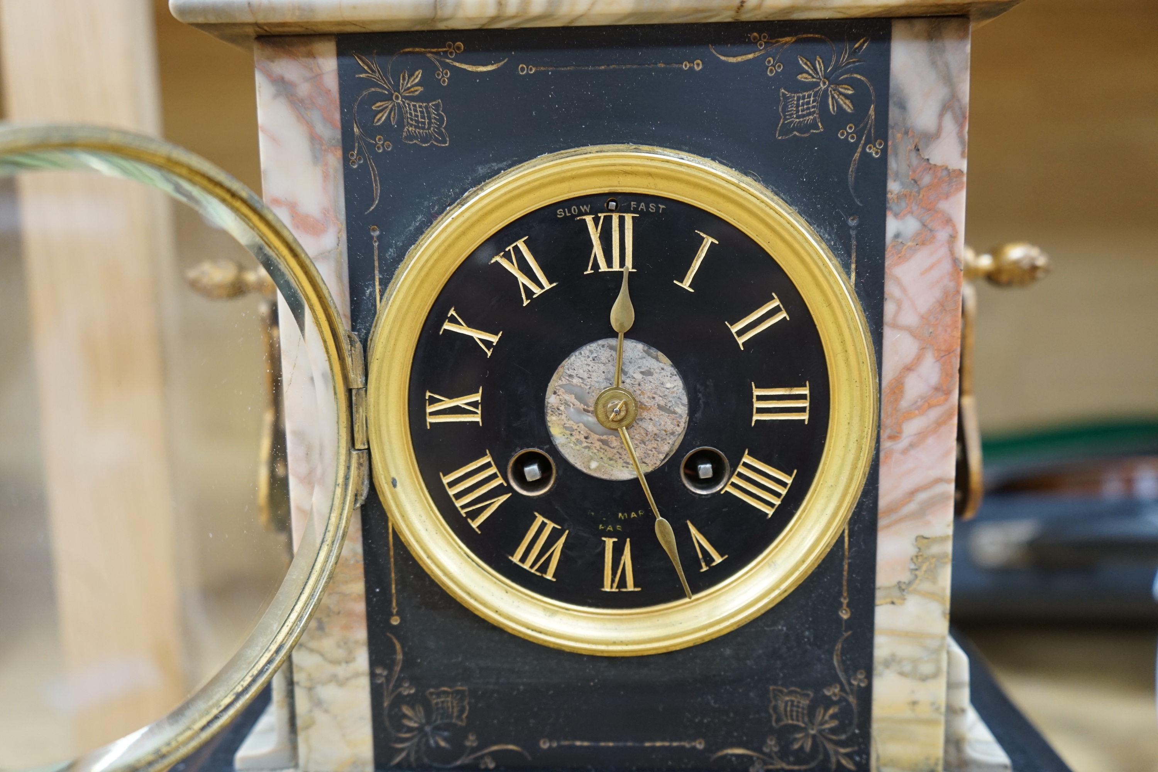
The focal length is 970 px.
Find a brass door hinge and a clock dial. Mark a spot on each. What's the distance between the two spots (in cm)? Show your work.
Brass door hinge: at (358, 420), depth ≈ 25.0 cm
Clock dial: at (579, 434), depth ≈ 25.5 cm
Difference in the image plane ≈ 5.7 cm
Depth difference = 25.5 - 25.0 = 0.5 cm
Total distance = √(difference in the image plane² + depth difference²) = √(5.7² + 0.5²) = 5.7 cm
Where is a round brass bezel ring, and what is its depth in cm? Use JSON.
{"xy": [777, 246], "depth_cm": 24.5}
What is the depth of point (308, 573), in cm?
23.9
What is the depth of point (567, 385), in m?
0.253
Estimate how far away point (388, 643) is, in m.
0.264
